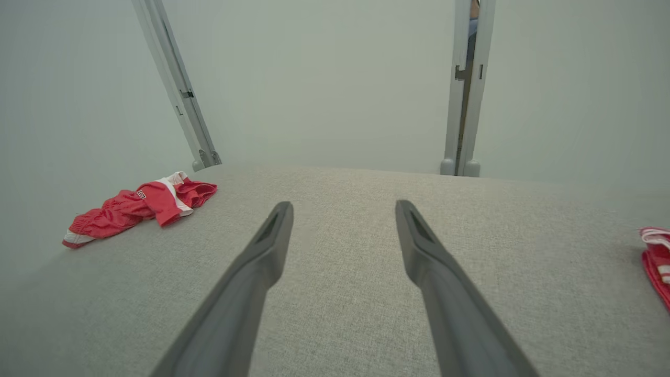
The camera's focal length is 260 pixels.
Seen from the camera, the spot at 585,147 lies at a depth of 63 cm.
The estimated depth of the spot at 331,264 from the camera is 30 cm.
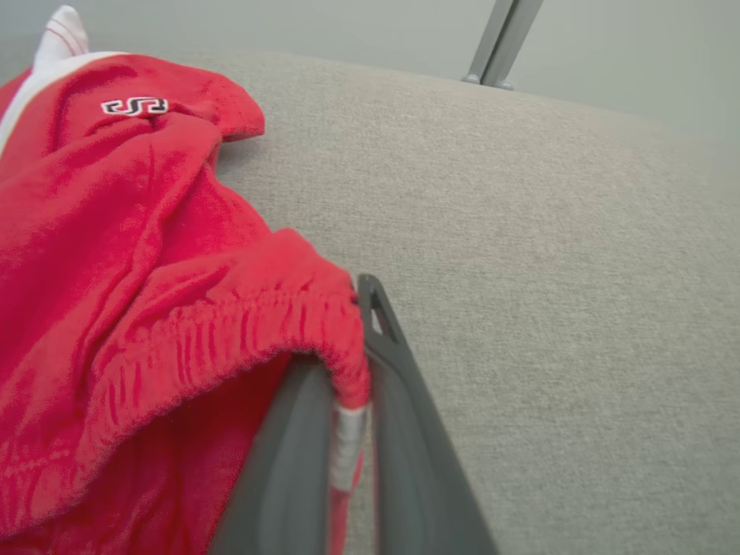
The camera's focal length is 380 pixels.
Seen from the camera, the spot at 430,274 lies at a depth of 19 cm.
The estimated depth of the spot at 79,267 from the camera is 11 cm.
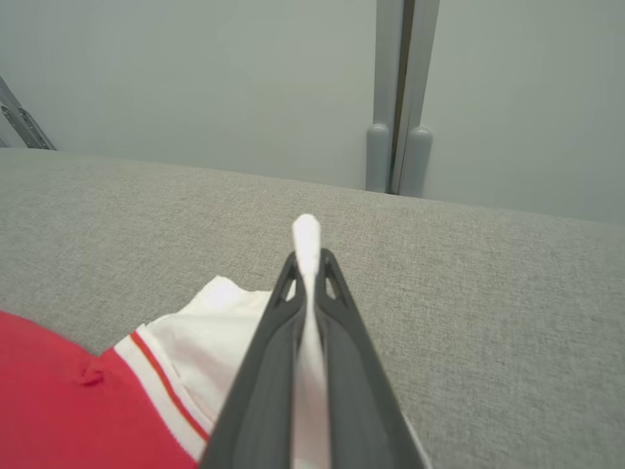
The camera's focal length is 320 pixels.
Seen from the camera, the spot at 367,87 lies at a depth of 53 cm.
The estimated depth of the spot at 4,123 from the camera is 83 cm.
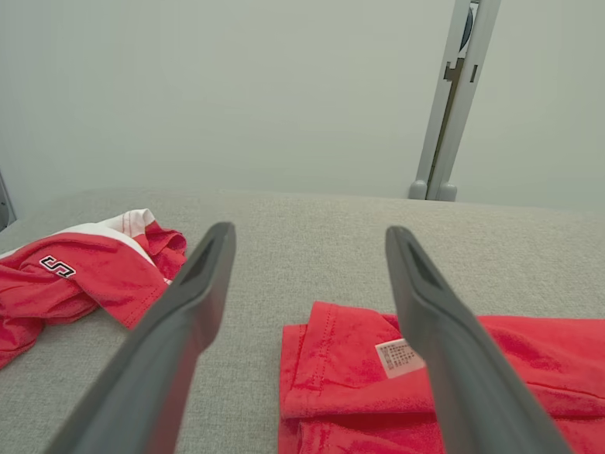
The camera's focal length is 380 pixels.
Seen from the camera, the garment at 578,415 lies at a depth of 23 cm.
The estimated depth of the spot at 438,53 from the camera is 74 cm.
